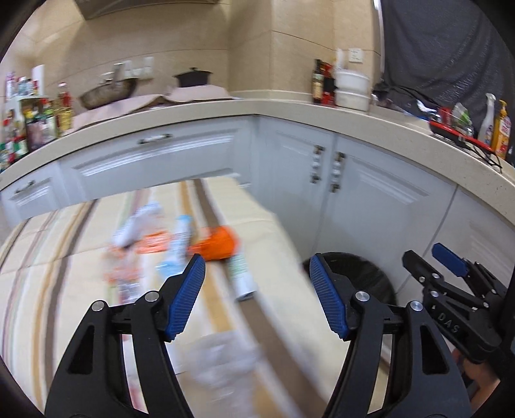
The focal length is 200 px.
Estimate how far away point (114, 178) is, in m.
0.57
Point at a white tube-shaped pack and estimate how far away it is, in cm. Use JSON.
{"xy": [241, 276], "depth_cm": 21.7}
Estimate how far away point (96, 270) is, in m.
0.21
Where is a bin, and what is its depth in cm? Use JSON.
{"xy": [363, 273], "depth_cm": 47.3}
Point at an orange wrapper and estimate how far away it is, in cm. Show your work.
Location: (217, 245)
Edge pixels: (207, 236), (228, 258)
Apparent size = √((228 − 207)² + (258 − 236)²) = 30 px
True size ≈ 3.8 cm
Depth = focal length × true size / apparent size = 200 × 3.8 / 30 = 25.3 cm
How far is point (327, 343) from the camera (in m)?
0.15
